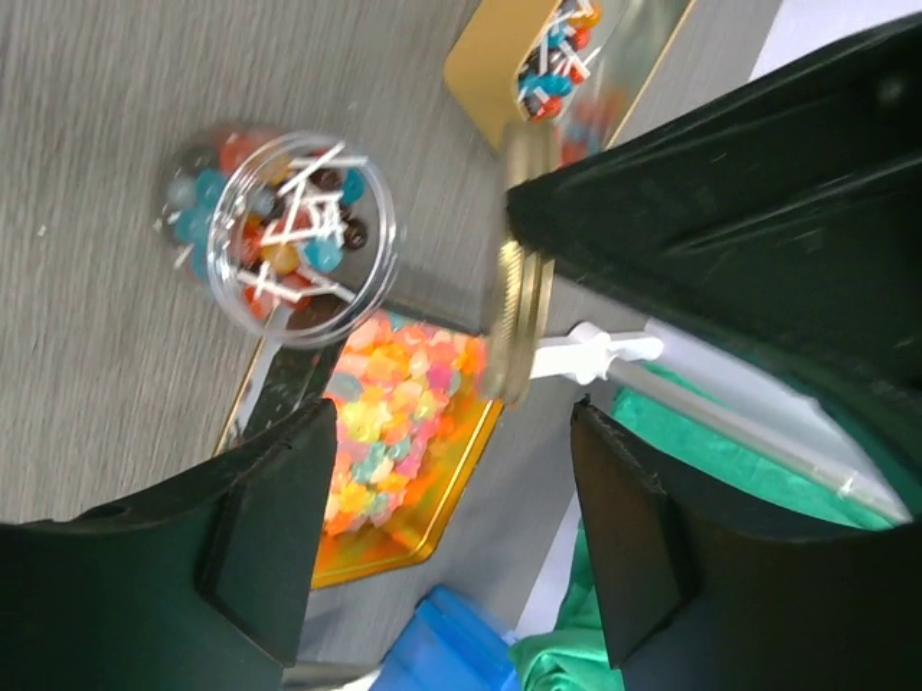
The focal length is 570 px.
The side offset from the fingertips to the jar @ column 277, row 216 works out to 6.7 centimeters left.
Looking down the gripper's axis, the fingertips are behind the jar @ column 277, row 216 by 9.0 centimeters.
